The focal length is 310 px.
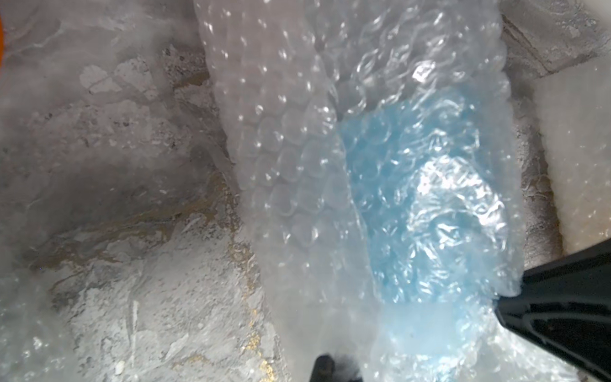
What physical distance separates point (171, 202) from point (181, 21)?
8.5 cm

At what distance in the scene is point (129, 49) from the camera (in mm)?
162

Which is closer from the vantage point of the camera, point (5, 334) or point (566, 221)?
point (5, 334)

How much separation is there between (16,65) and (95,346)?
12.5cm

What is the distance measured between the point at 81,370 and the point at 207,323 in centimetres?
5.7

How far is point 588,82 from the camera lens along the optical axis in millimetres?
149

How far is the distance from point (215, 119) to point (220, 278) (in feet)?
0.25

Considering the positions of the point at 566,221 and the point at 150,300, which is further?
the point at 566,221

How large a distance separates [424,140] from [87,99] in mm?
155

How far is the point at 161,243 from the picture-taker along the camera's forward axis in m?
0.16

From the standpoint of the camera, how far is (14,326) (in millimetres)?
151

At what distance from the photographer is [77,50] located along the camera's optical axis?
0.16m

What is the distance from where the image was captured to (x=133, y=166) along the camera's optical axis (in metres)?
0.16

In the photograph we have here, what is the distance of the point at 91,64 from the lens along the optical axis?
16.0 cm

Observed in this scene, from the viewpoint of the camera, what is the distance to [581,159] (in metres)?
0.16

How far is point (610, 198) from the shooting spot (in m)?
0.15

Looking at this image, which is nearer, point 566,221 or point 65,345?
point 65,345

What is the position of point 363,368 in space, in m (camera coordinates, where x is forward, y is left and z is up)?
(0.109, -0.022, -0.061)

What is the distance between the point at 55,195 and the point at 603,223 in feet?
0.93

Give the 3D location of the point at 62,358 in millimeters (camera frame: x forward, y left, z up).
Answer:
(154, 112, -74)

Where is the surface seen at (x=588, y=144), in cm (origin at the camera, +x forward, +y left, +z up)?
(15.5, -15.8, 2.4)
